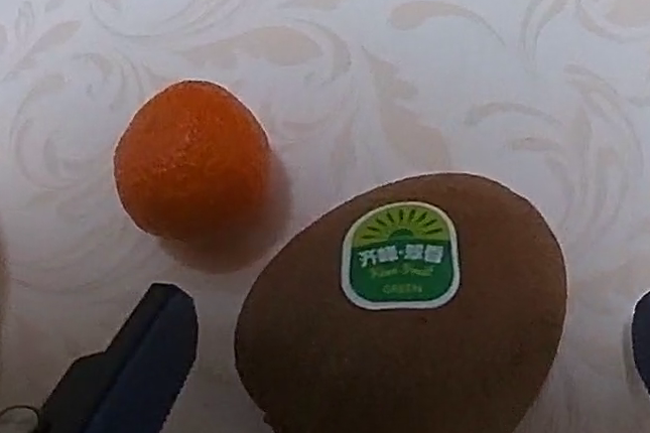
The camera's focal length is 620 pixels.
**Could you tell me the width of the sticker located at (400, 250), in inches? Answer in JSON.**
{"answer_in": 0.7}

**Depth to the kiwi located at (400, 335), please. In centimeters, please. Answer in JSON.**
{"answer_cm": 8.8}

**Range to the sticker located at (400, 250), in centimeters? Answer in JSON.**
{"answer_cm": 9.6}

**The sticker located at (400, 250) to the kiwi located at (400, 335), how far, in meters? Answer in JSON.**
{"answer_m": 0.014}

